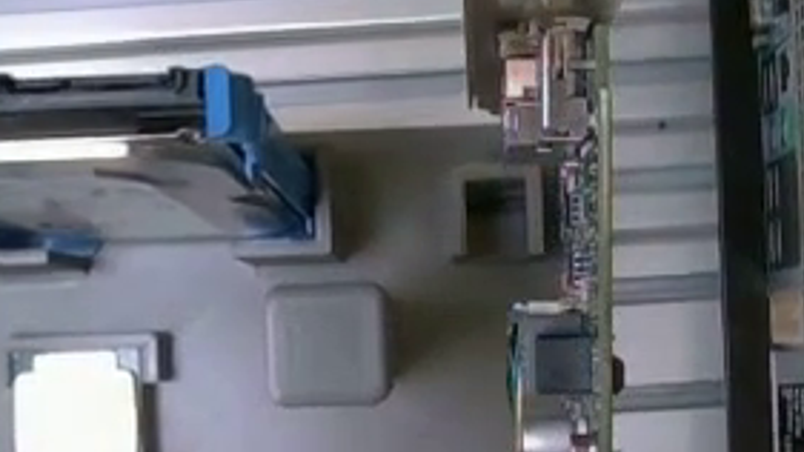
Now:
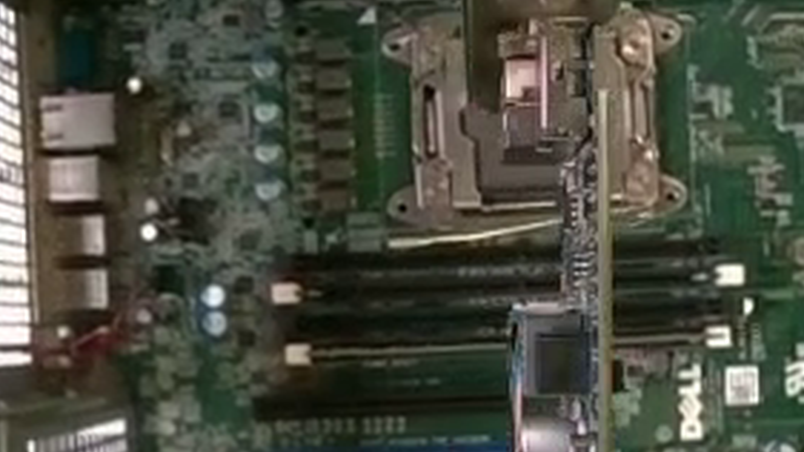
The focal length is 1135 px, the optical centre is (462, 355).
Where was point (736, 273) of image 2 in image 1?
out of view
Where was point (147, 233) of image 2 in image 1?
out of view
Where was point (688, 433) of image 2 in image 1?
out of view
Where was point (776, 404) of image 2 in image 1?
out of view
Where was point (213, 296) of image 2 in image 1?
out of view
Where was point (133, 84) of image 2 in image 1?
out of view
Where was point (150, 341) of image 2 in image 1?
out of view
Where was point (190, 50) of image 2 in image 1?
out of view
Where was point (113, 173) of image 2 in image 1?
out of view
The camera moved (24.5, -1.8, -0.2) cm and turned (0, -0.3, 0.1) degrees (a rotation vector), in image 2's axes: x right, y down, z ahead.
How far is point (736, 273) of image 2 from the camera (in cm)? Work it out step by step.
In image 1: out of view, so can't triangulate
Depth: about 37.0 cm
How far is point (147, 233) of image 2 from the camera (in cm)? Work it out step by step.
In image 1: out of view, so can't triangulate
Depth: about 37.8 cm
